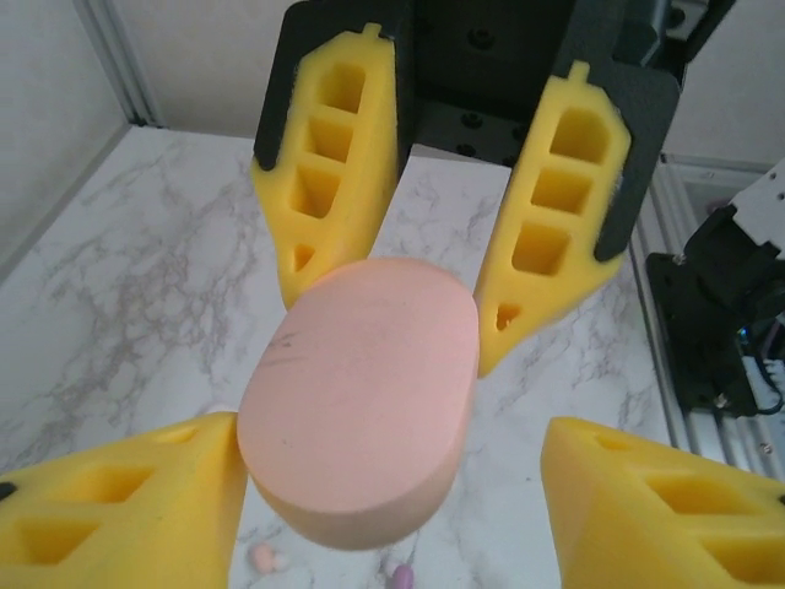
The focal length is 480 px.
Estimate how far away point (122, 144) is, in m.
0.682
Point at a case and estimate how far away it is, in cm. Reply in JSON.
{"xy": [363, 393], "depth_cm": 8.1}
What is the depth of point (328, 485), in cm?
7.2
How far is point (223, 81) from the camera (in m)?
0.708
